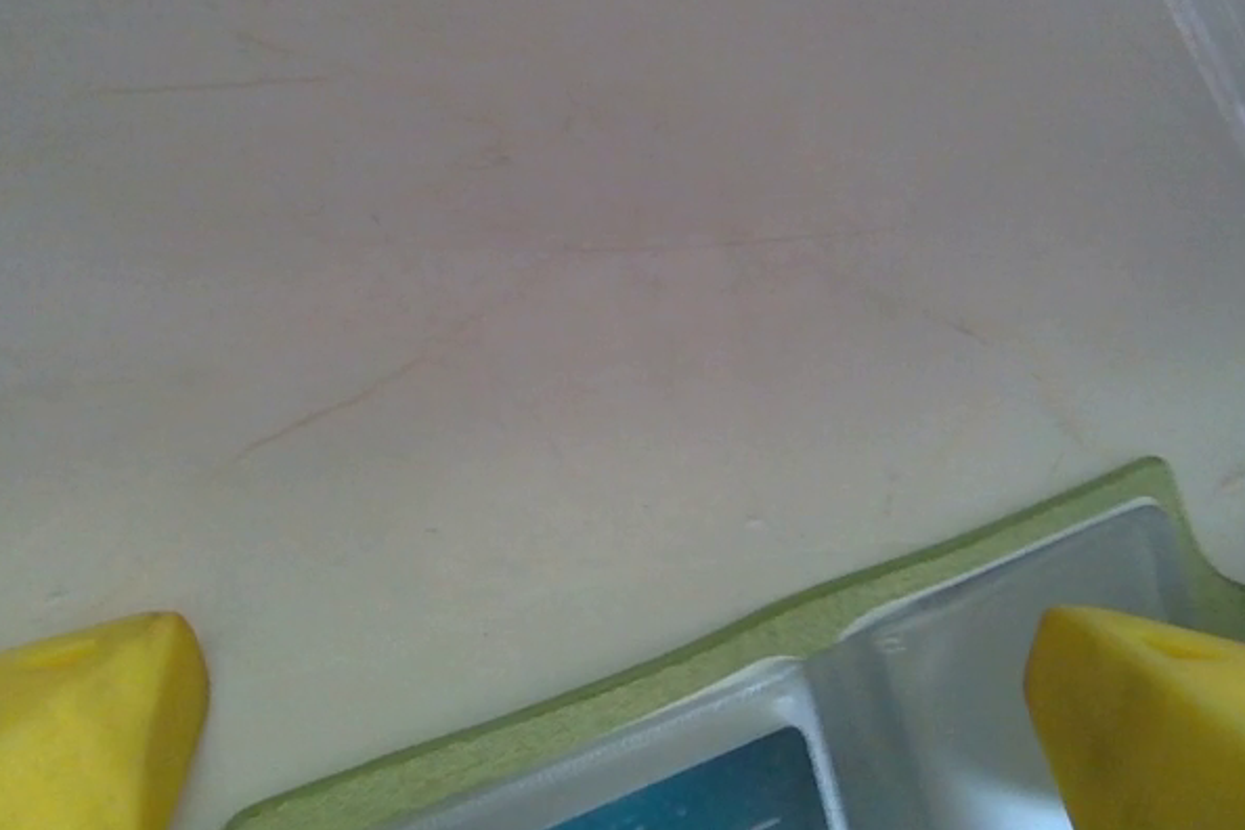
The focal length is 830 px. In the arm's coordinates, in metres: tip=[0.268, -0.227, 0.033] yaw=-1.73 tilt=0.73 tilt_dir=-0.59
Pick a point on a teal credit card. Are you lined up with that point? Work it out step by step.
Teal credit card: pixel (749, 799)
Spot straight below the gripper: (565, 634)
Error right in the image ≈ 0.019 m
Error up in the image ≈ -0.019 m
Image right, in the arm's axes = (cos(yaw), sin(yaw)) = (cos(-1.73), sin(-1.73)) = (-0.159, -0.987)
Image up, in the arm's axes = (-sin(yaw), cos(yaw)) = (0.987, -0.159)
Move = error right × image right + error up × image up = 0.019 × (-0.159, -0.987) + (-0.019) × (0.987, -0.159) = (-0.022, -0.016) m
Target = tip + move = (0.268, -0.227) + (-0.022, -0.016) = (0.246, -0.243) m
Length of the move = √((-0.022)² + (-0.016)²) = 0.027 m
Lined up (within 0.02 m)? 0.027 ≥ 0.02, so no
